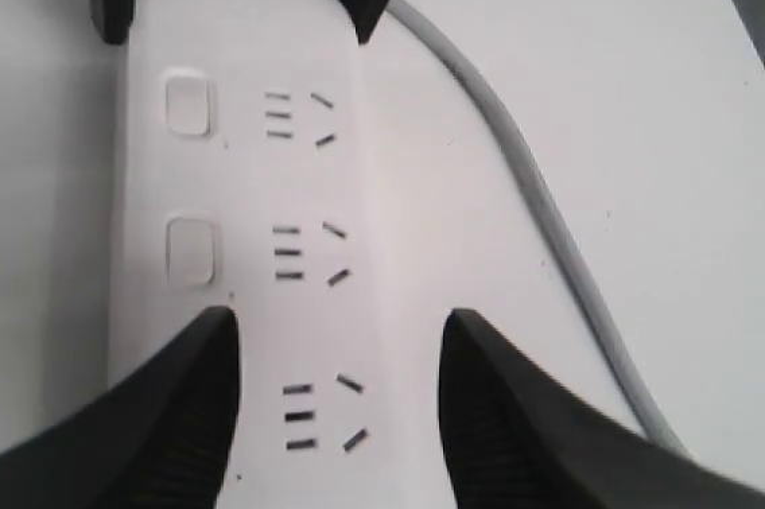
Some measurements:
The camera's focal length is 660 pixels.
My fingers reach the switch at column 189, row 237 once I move 1.5 inches left, 0.3 inches up and 2.1 inches forward.
